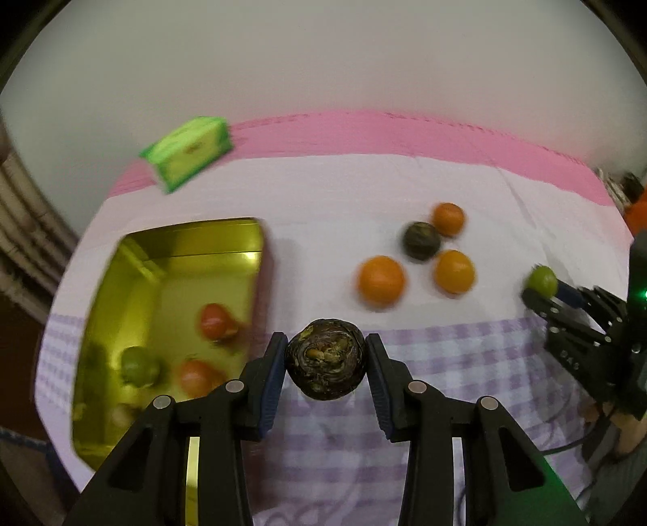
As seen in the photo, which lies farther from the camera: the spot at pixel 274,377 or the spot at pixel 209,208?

The spot at pixel 209,208.

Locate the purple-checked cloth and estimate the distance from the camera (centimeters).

445,364, 16.5 centimetres

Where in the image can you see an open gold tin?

170,242

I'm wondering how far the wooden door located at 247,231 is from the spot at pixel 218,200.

I can't spot any wooden door.

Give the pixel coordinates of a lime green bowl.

I don't see the lime green bowl anywhere in the frame.

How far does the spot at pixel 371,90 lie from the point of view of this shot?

Somewhere near 34.8 centimetres.

